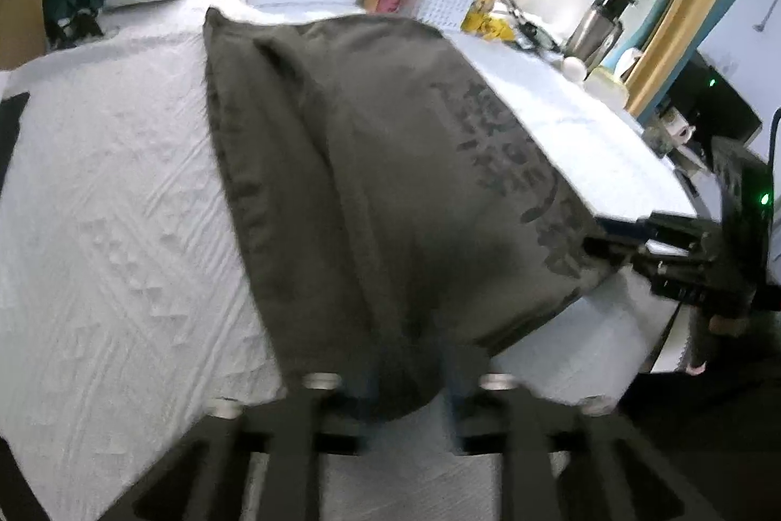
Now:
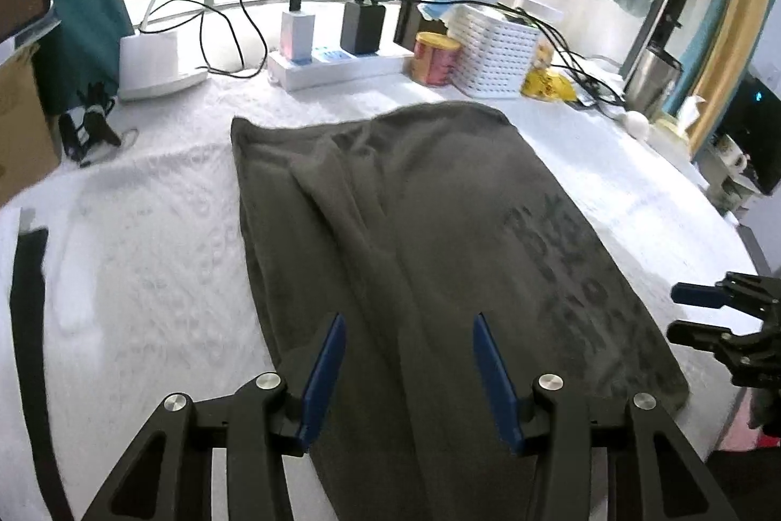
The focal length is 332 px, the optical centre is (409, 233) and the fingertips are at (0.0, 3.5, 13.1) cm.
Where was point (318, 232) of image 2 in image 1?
[271, 75]
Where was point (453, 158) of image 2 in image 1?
[392, 49]
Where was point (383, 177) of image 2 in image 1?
[329, 49]
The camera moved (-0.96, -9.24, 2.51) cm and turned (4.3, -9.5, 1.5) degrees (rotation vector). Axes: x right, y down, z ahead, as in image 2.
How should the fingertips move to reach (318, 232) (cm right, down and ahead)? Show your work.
Match in image 1: (271, 75)
Lens distortion: too large to triangulate
Estimated depth ~ 20.0 cm
Right of the camera = (x - centre x) * depth / focal length = (318 - 409) * 20.0 / 332 = -5.5 cm
Down from the camera = (y - centre y) * depth / focal length = (232 - 233) * 20.0 / 332 = -0.1 cm
From the fingertips = (right, down, depth) - fingertips = (-5.5, -0.1, 20.0) - (0.0, 3.5, 13.1) = (-5.5, -3.6, 6.9) cm
Would the fingertips close on that exact spot? no
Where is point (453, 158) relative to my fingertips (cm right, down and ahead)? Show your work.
Match in image 1: (392, 49)
Lens distortion: too large to triangulate
Estimated depth ~ 27.1 cm
Right of the camera ~ 3.7 cm
Down from the camera ~ -6.3 cm
From the fingertips = (right, down, depth) - fingertips = (3.7, -6.3, 27.1) - (0.0, 3.5, 13.1) = (3.7, -9.8, 14.0) cm
Would the fingertips close on that exact spot? no
